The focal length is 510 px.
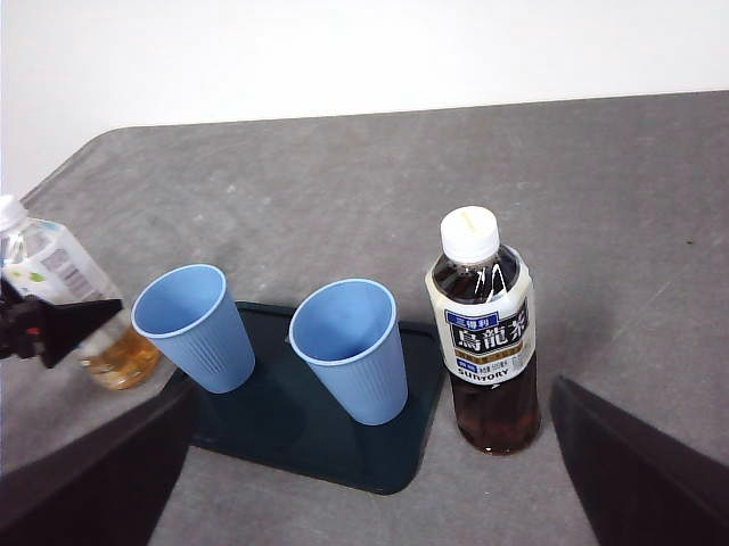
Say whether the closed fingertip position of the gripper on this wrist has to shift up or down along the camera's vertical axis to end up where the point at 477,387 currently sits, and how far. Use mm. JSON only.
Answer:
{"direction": "down", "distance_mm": 46}

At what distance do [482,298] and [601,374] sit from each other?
0.202 meters

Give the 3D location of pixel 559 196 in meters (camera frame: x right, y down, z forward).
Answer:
(0.212, -0.085, 0.586)

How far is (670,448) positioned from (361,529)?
1.111 ft

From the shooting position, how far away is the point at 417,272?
1.806 feet

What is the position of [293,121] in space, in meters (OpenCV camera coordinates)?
(-0.134, -0.251, 0.858)

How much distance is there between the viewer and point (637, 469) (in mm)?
88

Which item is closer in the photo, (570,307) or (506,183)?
(570,307)

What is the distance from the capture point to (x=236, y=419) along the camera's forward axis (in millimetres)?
466

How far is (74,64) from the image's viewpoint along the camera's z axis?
0.903 metres

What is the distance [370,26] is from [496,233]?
55.9 cm

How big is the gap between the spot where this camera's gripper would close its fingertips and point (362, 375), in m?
0.250

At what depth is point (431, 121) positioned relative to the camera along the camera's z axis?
30.12 inches

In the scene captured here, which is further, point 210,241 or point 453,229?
point 210,241

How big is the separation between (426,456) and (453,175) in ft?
1.220

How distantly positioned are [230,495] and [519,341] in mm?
272

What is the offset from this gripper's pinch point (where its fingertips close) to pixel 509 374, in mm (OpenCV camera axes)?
(85, 36, 202)

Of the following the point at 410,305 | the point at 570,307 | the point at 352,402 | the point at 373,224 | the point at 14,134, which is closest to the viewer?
the point at 352,402

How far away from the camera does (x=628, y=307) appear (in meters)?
0.462

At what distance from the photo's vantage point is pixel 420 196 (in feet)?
2.108

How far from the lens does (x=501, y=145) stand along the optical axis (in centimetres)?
68.0

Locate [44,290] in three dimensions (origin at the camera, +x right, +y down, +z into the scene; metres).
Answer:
(-0.278, 0.017, 0.437)

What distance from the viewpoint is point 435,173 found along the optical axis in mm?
669

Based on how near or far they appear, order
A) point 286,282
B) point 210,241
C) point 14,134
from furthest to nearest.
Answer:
point 14,134 > point 210,241 > point 286,282

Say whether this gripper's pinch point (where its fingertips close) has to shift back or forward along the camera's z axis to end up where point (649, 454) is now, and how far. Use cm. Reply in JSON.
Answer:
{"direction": "back", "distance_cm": 3.8}

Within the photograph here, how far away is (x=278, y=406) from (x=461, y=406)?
179 millimetres

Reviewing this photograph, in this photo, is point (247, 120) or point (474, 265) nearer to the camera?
point (474, 265)
